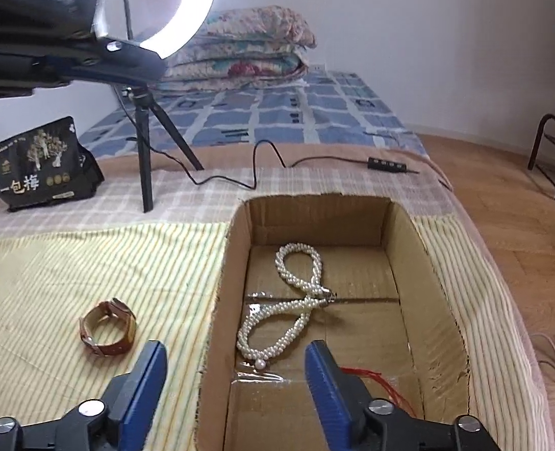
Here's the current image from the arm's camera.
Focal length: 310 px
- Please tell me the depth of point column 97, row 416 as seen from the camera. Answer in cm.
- ~5.8 centimetres
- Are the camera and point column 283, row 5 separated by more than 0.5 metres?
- yes
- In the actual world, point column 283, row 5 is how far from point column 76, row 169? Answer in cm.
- ~131.8 centimetres
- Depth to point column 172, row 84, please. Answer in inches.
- ~42.1 inches
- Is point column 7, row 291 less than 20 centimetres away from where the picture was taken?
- no
